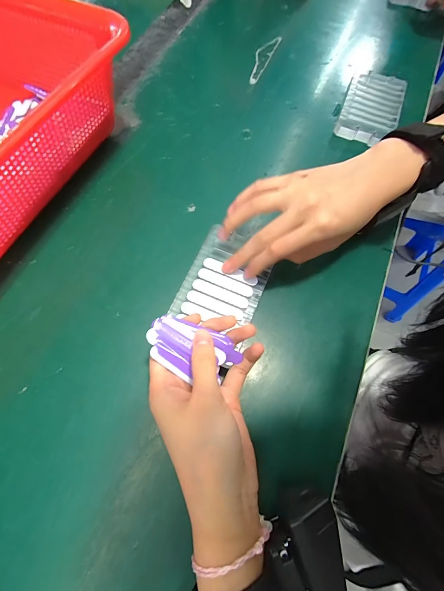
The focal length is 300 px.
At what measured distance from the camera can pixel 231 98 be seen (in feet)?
1.31

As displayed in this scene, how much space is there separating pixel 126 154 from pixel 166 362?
259 mm

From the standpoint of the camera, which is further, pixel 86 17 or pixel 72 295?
pixel 86 17

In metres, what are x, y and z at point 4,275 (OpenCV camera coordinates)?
(-0.196, -0.018, 0.266)

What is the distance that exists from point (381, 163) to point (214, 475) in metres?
0.26

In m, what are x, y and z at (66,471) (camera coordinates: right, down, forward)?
(-0.113, 0.129, 0.211)

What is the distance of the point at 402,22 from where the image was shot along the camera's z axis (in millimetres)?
505

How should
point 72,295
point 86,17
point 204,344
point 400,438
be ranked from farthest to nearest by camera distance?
point 400,438
point 86,17
point 72,295
point 204,344

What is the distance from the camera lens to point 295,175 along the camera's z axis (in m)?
0.25

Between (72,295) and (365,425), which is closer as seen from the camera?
(72,295)

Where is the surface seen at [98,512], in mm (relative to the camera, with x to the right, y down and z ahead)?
(-88, 154, 204)

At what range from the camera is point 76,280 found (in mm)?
267

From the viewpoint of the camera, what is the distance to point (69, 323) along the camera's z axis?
25.1 centimetres

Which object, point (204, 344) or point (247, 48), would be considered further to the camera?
point (247, 48)

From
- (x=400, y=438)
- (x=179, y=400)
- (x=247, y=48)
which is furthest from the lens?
(x=247, y=48)

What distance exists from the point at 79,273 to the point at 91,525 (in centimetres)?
19.7

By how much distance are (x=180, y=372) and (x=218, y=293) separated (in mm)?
87

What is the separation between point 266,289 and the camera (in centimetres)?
27.5

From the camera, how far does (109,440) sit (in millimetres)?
221

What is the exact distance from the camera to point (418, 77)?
559 mm

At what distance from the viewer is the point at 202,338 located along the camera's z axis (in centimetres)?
20.2

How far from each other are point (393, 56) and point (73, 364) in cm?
69.0

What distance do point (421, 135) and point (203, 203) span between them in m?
0.19
